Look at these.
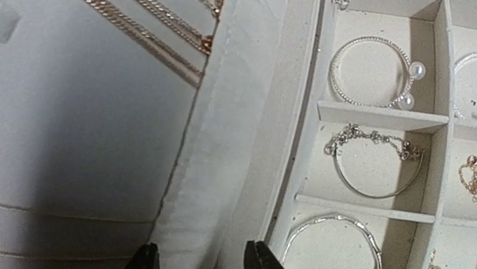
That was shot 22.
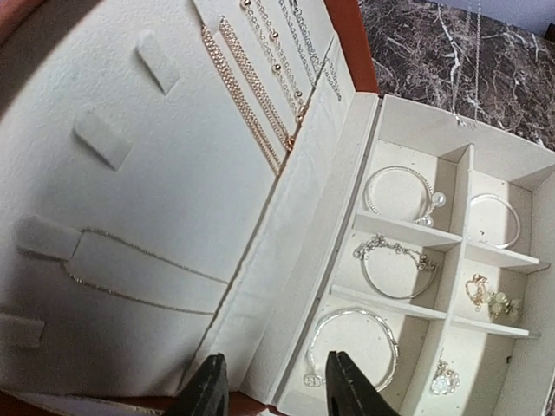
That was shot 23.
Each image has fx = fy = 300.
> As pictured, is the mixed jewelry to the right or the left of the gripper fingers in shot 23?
Right.
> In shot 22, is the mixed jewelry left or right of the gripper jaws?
Right.
